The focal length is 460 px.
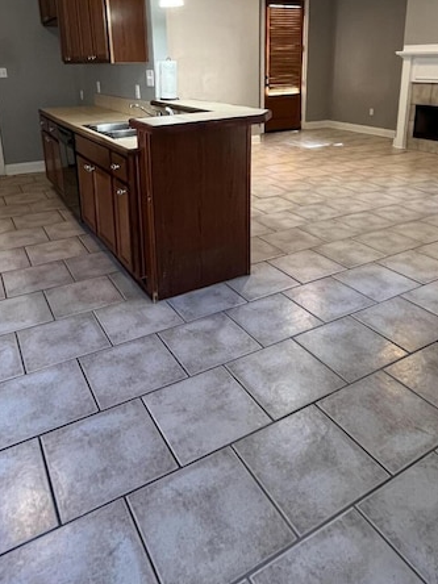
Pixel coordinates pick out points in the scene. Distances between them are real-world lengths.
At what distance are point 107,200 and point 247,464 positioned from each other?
1.88 metres

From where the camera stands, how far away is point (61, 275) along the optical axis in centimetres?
305

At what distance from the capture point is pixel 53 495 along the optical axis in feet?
5.55

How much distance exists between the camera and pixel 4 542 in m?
1.56

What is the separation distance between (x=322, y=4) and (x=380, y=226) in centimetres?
583

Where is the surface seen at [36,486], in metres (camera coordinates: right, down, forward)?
(-0.61, 0.60, 1.72)

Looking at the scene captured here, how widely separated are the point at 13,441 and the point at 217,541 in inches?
33.6

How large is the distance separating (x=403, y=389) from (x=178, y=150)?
156 cm

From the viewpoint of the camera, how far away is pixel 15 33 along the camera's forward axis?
4.83 m

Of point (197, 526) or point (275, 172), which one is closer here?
point (197, 526)

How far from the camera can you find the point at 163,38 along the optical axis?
123 inches

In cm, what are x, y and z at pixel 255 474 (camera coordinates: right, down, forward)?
(13, 58, 173)

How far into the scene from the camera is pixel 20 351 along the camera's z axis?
235 centimetres

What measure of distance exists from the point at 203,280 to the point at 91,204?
1121 millimetres

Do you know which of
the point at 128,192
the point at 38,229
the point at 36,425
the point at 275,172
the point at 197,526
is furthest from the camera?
the point at 275,172

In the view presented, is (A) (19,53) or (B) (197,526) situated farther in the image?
(A) (19,53)

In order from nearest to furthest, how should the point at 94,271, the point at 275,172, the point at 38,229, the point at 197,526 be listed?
the point at 197,526
the point at 94,271
the point at 38,229
the point at 275,172

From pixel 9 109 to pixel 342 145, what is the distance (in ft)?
15.6

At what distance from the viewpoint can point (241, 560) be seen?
149cm

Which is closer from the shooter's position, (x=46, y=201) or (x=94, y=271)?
(x=94, y=271)

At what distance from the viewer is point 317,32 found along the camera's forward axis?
24.5 ft

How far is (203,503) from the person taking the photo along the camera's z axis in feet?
5.41

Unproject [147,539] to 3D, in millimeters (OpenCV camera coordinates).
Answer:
(-207, 690, 1555)
